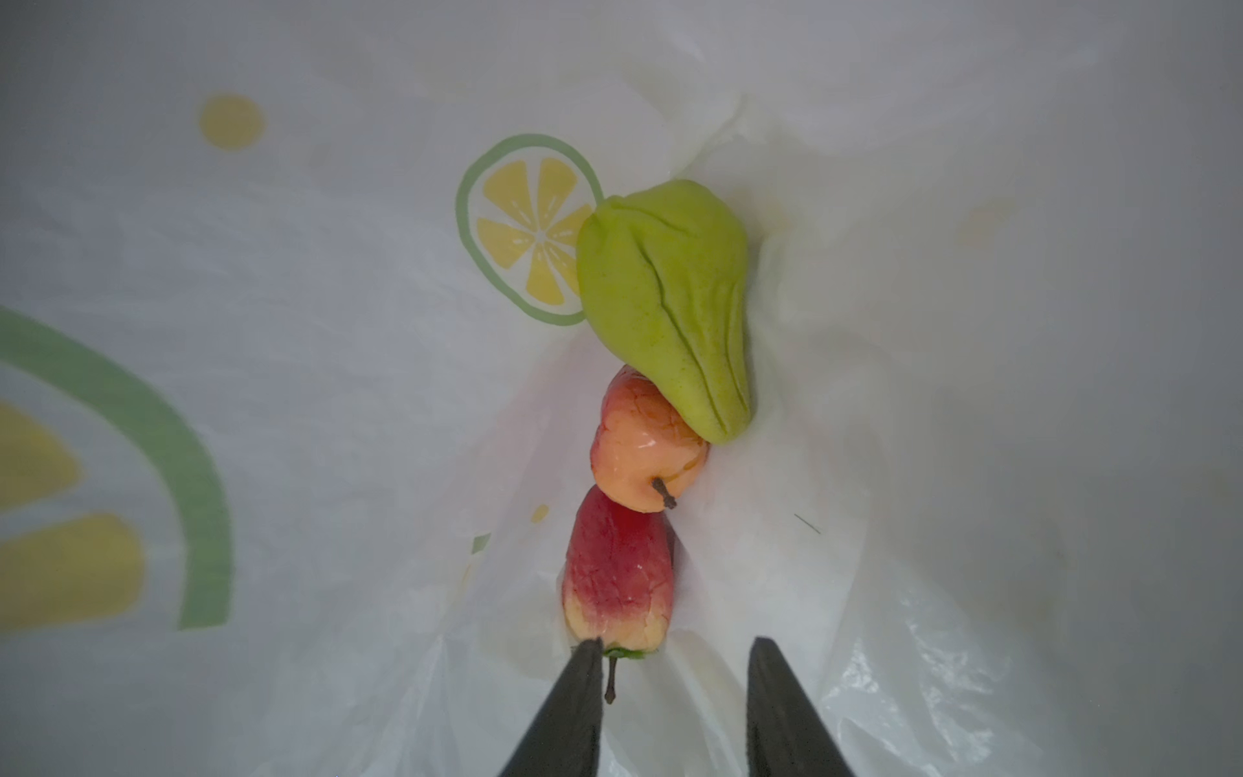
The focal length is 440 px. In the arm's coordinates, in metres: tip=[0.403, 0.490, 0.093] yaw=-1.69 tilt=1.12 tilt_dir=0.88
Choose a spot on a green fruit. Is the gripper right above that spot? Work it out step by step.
Green fruit: pixel (662, 241)
Spot straight below the gripper: (845, 570)
Error right in the image ≈ -0.028 m
Error up in the image ≈ 0.095 m
Image right, in the arm's axes = (cos(yaw), sin(yaw)) = (cos(-1.69), sin(-1.69)) = (-0.119, -0.993)
Image up, in the arm's axes = (-sin(yaw), cos(yaw)) = (0.993, -0.119)
Move = error right × image right + error up × image up = -0.028 × (-0.119, -0.993) + 0.095 × (0.993, -0.119) = (0.098, 0.016) m
Goal = tip + move = (0.403, 0.490) + (0.098, 0.016) = (0.501, 0.506) m
Distance to move = √(0.098² + 0.016²) = 0.099 m
Lined up (within 0.02 m)? 0.099 ≥ 0.02, so no
